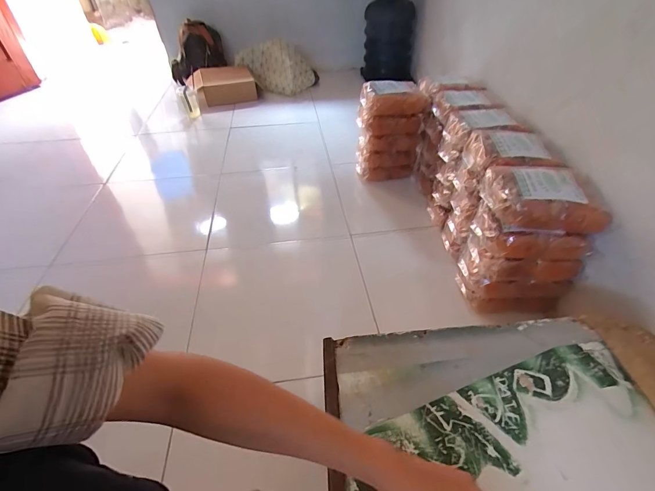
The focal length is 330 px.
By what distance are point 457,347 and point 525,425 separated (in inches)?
4.69

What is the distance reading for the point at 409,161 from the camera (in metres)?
1.110

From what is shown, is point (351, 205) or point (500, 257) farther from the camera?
point (351, 205)

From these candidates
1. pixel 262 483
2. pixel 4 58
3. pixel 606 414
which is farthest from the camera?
pixel 4 58

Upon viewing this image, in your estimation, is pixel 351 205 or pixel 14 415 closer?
pixel 14 415

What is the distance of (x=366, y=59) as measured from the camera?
1986mm

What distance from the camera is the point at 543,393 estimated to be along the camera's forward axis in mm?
428

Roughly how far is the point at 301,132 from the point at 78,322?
1.473 m

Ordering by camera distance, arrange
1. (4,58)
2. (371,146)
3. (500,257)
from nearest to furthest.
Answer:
(500,257)
(371,146)
(4,58)

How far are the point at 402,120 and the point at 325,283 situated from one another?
1.767 feet

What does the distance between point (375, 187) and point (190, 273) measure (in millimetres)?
656

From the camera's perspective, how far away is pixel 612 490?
352mm

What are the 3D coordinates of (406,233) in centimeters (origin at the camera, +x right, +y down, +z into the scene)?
(22.8, -3.6, 95.7)

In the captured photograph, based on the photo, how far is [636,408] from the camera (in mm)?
404

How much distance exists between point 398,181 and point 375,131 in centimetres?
20.8

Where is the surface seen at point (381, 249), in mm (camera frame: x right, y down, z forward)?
(153, 12, 949)

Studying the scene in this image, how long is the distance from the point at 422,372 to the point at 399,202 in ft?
2.442

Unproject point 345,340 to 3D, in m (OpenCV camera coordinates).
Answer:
(0.027, 0.145, 0.509)

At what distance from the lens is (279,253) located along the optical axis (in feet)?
3.079

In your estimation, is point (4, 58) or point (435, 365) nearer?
point (435, 365)

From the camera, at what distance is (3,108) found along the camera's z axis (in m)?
1.838

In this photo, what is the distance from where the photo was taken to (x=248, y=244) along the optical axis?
0.952 m

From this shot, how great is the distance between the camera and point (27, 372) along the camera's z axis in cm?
17.9
